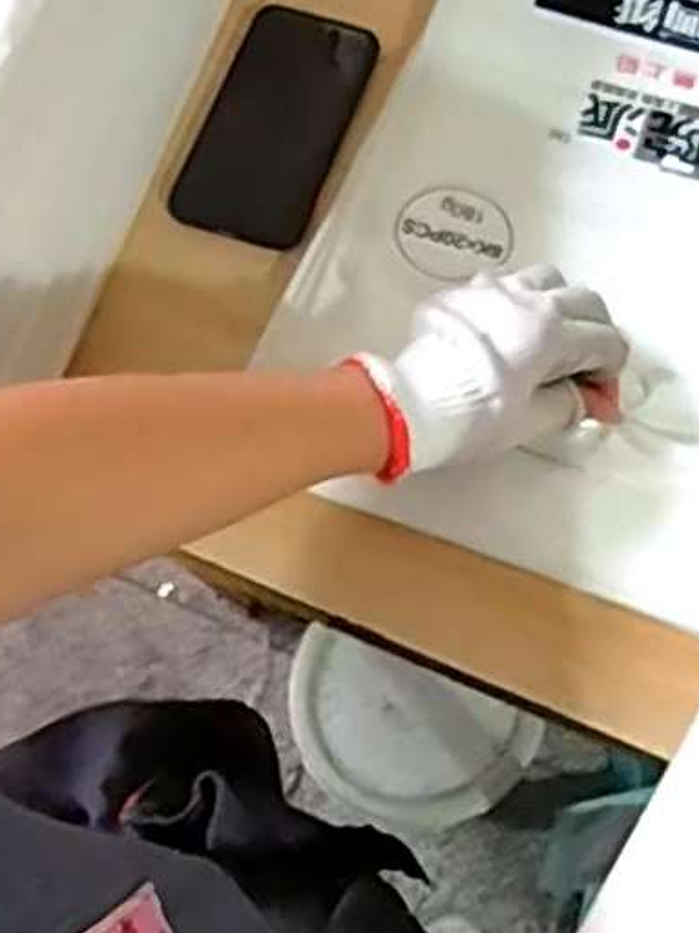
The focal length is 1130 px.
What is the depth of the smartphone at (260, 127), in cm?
64.9
